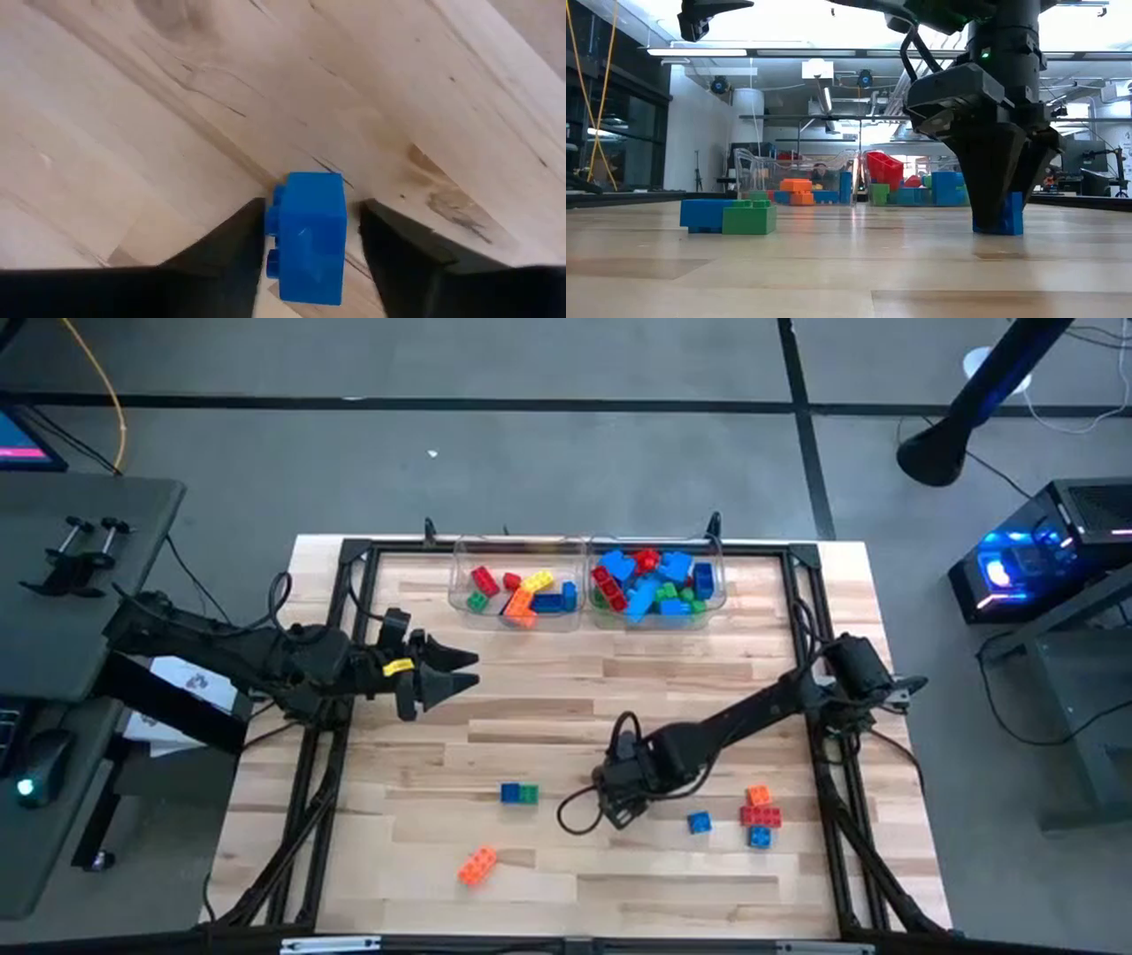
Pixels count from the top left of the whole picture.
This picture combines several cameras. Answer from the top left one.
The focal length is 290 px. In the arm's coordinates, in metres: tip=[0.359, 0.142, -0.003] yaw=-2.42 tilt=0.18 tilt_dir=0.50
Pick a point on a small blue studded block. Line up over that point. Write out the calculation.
Small blue studded block: pixel (308, 234)
Spot straight below the gripper: (315, 208)
Offset right in the image ≈ 0.000 m
Offset up in the image ≈ 0.003 m
Image right, in the arm's axes = (cos(yaw), sin(yaw)) = (cos(-2.42), sin(-2.42)) = (-0.751, -0.661)
Image up, in the arm's axes = (-sin(yaw), cos(yaw)) = (0.661, -0.751)
Move = offset right × image right + offset up × image up = 0.000 × (-0.751, -0.661) + 0.003 × (0.661, -0.751) = (0.002, -0.002) m
New position = tip + move = (0.359, 0.142) + (0.002, -0.002) = (0.361, 0.140) m
Length of the move = √(0.002² + (-0.002)²) = 0.003 m
Lined up before moving (within 0.02 m)? 0.003 < 0.02, so yes
